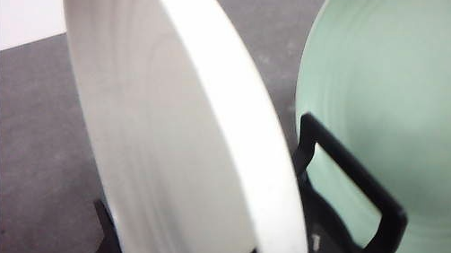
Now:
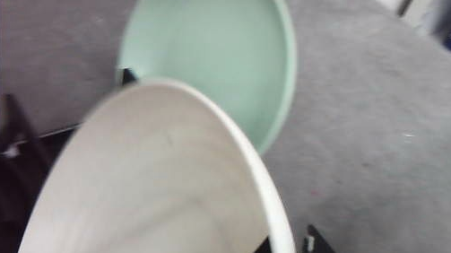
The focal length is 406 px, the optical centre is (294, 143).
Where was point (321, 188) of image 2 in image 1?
out of view
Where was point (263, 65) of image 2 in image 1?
out of view
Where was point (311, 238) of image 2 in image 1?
on the gripper
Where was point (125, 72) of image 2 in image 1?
[305, 119]
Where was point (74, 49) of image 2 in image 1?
hidden
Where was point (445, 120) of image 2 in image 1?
out of view
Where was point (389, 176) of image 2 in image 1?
out of view
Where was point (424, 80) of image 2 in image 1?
out of view
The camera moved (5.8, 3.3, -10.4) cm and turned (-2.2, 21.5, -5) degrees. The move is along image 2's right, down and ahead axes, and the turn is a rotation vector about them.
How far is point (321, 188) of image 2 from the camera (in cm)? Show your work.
Same point in image 1: out of view, so can't triangulate
Depth by eye ≈ 45.3 cm
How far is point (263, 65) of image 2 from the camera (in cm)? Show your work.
Same point in image 1: out of view, so can't triangulate
Depth by eye ≈ 34.5 cm
